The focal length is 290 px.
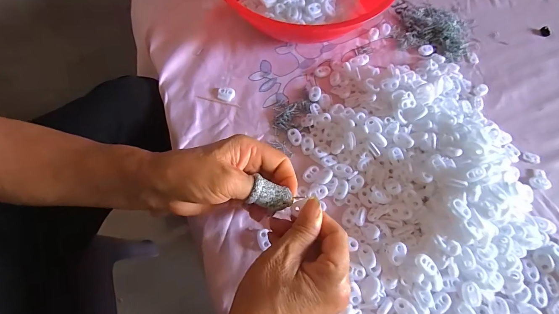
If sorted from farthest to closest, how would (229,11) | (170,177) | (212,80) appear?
(229,11) → (212,80) → (170,177)

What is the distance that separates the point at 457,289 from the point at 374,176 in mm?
132

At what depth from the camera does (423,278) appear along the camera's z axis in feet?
0.895

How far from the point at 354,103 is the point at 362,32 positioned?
135 mm

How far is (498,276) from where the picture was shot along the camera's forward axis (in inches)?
11.02

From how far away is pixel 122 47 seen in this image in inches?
30.18

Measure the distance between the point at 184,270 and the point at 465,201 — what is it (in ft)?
2.221

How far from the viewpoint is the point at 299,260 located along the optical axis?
22.2cm

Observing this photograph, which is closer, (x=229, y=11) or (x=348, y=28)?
(x=348, y=28)

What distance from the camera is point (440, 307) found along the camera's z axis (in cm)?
27.0

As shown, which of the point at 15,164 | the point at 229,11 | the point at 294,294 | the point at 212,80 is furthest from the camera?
the point at 229,11

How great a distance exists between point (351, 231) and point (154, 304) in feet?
2.056

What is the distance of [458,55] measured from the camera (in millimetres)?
418

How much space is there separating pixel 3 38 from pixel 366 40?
31.84 inches

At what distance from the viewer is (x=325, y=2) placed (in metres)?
0.370

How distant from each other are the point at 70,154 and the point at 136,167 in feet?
0.223

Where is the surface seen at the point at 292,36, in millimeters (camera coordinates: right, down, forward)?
(17, -154, 367)

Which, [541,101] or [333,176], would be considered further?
[541,101]

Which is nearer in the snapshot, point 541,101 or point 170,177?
point 170,177

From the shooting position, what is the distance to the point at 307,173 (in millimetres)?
331

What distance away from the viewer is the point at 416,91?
35.3 cm

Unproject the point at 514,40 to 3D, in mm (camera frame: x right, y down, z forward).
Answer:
(361, -180, 442)

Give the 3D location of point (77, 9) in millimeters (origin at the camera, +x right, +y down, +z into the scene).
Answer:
(-466, -341, 662)
